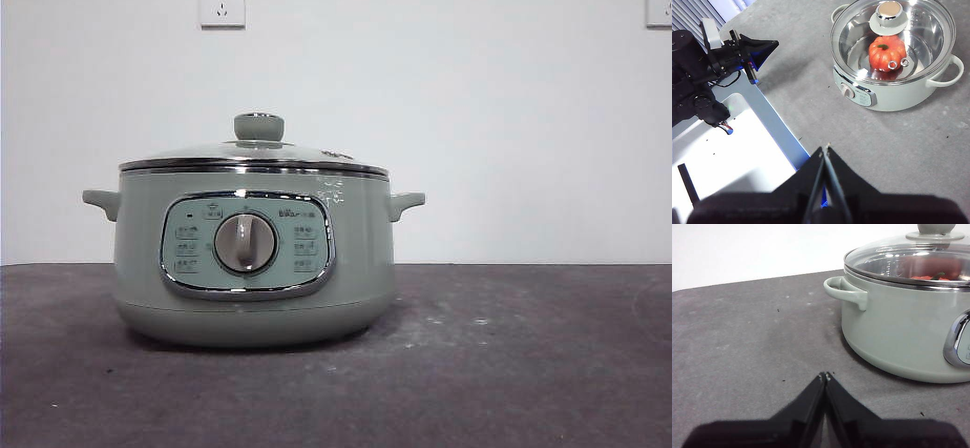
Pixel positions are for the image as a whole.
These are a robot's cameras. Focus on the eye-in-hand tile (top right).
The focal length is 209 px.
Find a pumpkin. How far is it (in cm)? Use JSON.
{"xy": [887, 50], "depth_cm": 43.9}
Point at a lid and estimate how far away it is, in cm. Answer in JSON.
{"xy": [913, 33], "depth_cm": 48.6}
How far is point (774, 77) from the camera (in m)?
0.62
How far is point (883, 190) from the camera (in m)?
0.43
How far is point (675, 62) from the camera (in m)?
0.38
